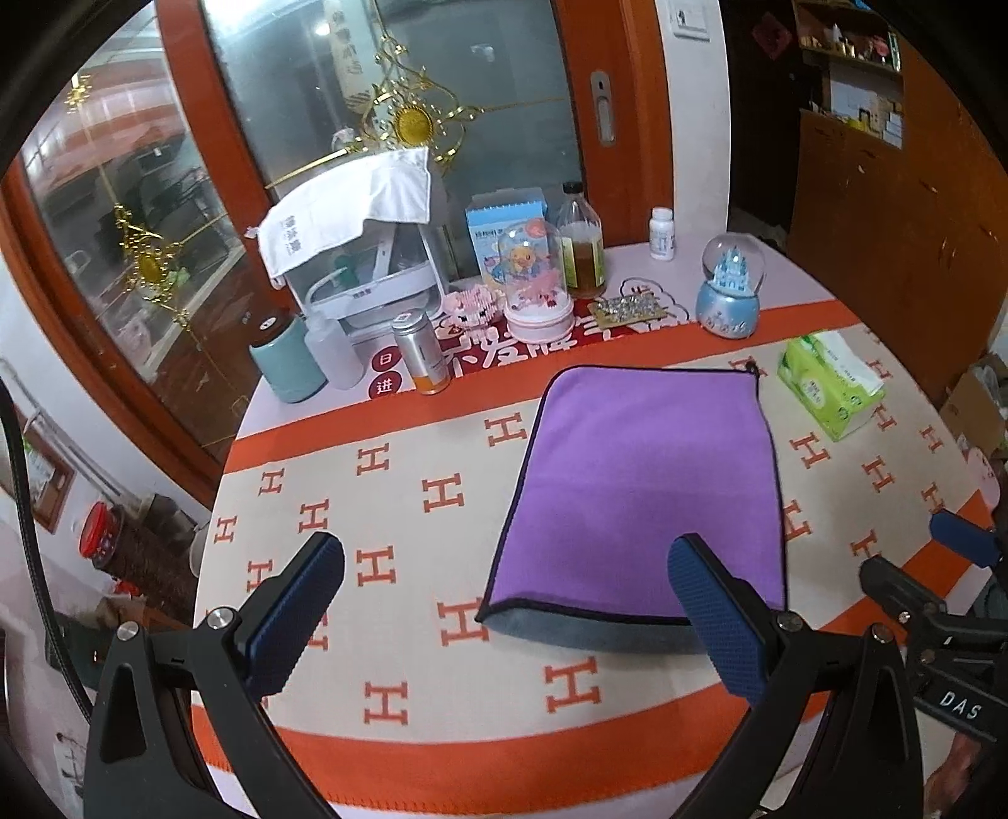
1. Pretend the robot grabs the purple towel at (643, 479) and brings it to the teal cup at (284, 360). Does the gripper carry it left or right in the frame?
left
2. Moving the can at (423, 353) horizontally to reach the purple towel at (643, 479): right or left?
right
3. From this view, does the can at (423, 353) appear narrower than 40 mm? (yes/no)
No.
4. As seen in the frame, should the purple towel at (643, 479) be carried up or down to reach the can at (423, 353)?
up
